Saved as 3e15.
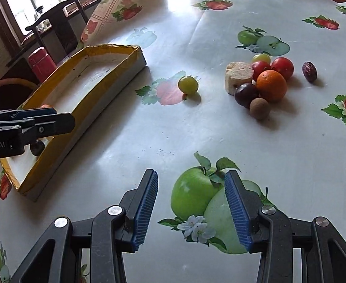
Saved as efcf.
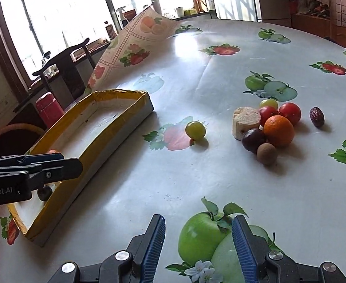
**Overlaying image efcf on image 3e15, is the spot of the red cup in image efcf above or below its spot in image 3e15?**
below

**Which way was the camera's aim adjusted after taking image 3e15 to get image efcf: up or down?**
up

